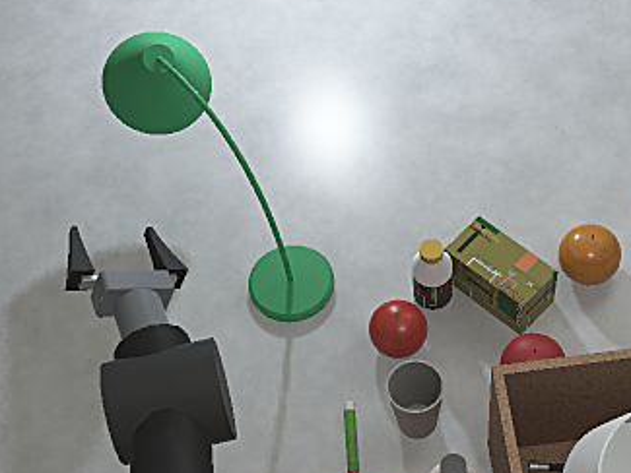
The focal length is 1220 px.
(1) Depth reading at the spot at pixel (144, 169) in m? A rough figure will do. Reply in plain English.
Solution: The spot at pixel (144, 169) appears at a camera distance of 1.8m.
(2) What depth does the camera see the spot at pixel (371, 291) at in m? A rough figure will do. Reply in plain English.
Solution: The spot at pixel (371, 291) sits 1.7m from the camera.
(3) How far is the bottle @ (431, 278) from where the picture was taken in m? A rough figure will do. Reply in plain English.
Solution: Measured from the camera, the bottle @ (431, 278) is 1.6m away.
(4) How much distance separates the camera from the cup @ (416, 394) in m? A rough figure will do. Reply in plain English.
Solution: The cup @ (416, 394) is at a depth of 1.5m.
